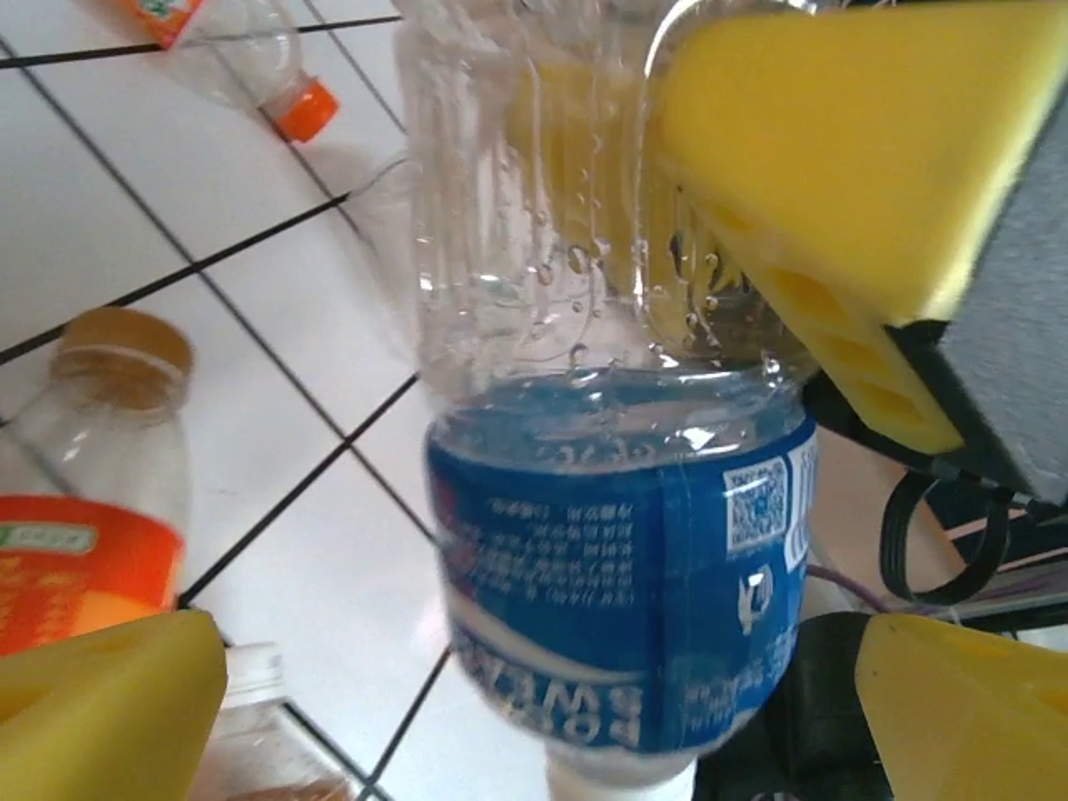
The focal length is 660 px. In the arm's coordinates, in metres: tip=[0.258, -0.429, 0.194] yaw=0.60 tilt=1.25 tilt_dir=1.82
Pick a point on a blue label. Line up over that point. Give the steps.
Blue label: at (624, 604)
Going straight down, the gripper lands at: (540, 644)
Error right in the picture ≈ -0.002 m
Error up in the picture ≈ 0.001 m
Picture right, in the arm's axes = (cos(yaw), sin(yaw)) = (cos(0.60), sin(0.60)) = (0.825, 0.565)
Picture up, in the arm's axes = (-sin(yaw), cos(yaw)) = (-0.565, 0.825)
Move = error right × picture right + error up × picture up = -0.002 × (0.825, 0.565) + 0.001 × (-0.565, 0.825) = (-0.002, 0.000) m
New position = tip + move = (0.258, -0.429) + (-0.002, 0.000) = (0.256, -0.429) m
Length of the move = √((-0.002)² + 0.000²) = 0.002 m
Lined up to begin with (within 0.02 m)? 0.002 < 0.02, so yes
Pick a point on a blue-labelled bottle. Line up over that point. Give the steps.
Blue-labelled bottle: at (621, 441)
Going straight down, the gripper lands at: (540, 644)
Error right in the picture ≈ -0.012 m, ignoring height (the point only appears right of the landing spot because of the viewpoint)
Error up in the picture ≈ 0.017 m
Picture right, in the arm's axes = (cos(yaw), sin(yaw)) = (cos(0.60), sin(0.60)) = (0.825, 0.565)
Picture up, in the arm's axes = (-sin(yaw), cos(yaw)) = (-0.565, 0.825)
Move = error right × picture right + error up × picture up = -0.012 × (0.825, 0.565) + 0.017 × (-0.565, 0.825) = (-0.020, 0.007) m
New position = tip + move = (0.258, -0.429) + (-0.020, 0.007) = (0.238, -0.422) m
Length of the move = √((-0.020)² + 0.007²) = 0.021 m
Lined up to begin with (within 0.02 m)? 0.021 ≥ 0.02, so no
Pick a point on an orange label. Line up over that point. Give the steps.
Orange label: at (87, 566)
Going straight down, the gripper lands at: (540, 644)
Error right in the picture ≈ -0.036 m
Error up in the picture ≈ 0.034 m
Picture right, in the arm's axes = (cos(yaw), sin(yaw)) = (cos(0.60), sin(0.60)) = (0.825, 0.565)
Picture up, in the arm's axes = (-sin(yaw), cos(yaw)) = (-0.565, 0.825)
Move = error right × picture right + error up × picture up = -0.036 × (0.825, 0.565) + 0.034 × (-0.565, 0.825) = (-0.049, 0.008) m
New position = tip + move = (0.258, -0.429) + (-0.049, 0.008) = (0.209, -0.421) m
Length of the move = √((-0.049)² + 0.008²) = 0.050 m
Lined up to begin with (within 0.02 m)? 0.050 ≥ 0.02, so no
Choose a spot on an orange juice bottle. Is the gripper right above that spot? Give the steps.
Orange juice bottle: at (94, 476)
Going straight down, the gripper lands at: (540, 644)
Error right in the picture ≈ -0.034 m
Error up in the picture ≈ 0.084 m
Picture right, in the arm's axes = (cos(yaw), sin(yaw)) = (cos(0.60), sin(0.60)) = (0.825, 0.565)
Picture up, in the arm's axes = (-sin(yaw), cos(yaw)) = (-0.565, 0.825)
Move = error right × picture right + error up × picture up = -0.034 × (0.825, 0.565) + 0.084 × (-0.565, 0.825) = (-0.076, 0.050) m
New position = tip + move = (0.258, -0.429) + (-0.076, 0.050) = (0.182, -0.379) m
Length of the move = √((-0.076)² + 0.050²) = 0.091 m
Lined up (within 0.02 m)? 0.091 ≥ 0.02, so no
